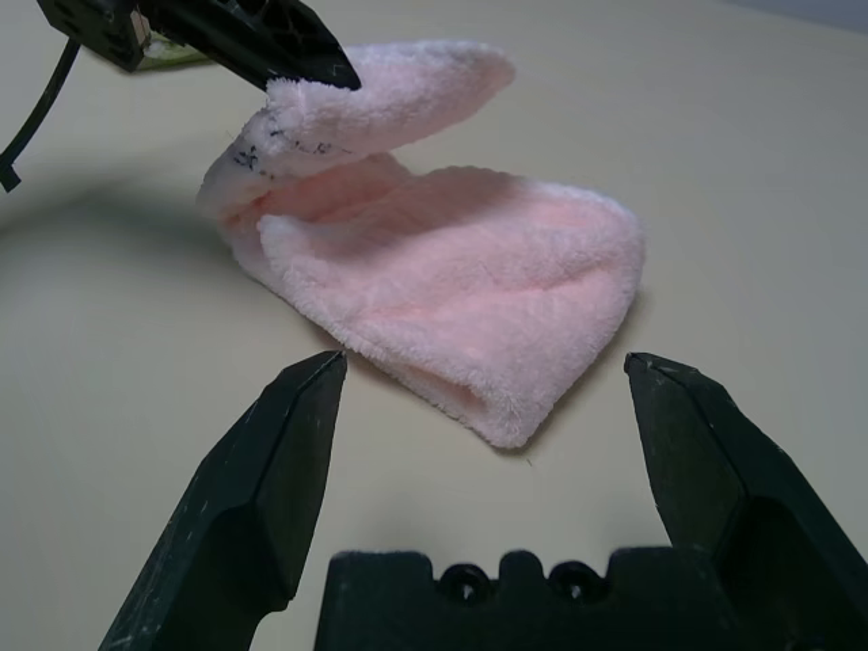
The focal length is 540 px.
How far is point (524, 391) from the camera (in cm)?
19.7
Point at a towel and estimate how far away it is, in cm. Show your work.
Location: (480, 284)
Opposite edges: (270, 84), (610, 338)
Apparent size = sqrt((610 - 270)^2 + (338 - 84)^2) = 424 px
Actual size: about 16.9 cm
Distance from the camera = focal length * actual size / apparent size = 540 * 16.9 / 424 = 21.5 cm
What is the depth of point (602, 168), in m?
0.368
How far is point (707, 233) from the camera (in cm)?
31.6
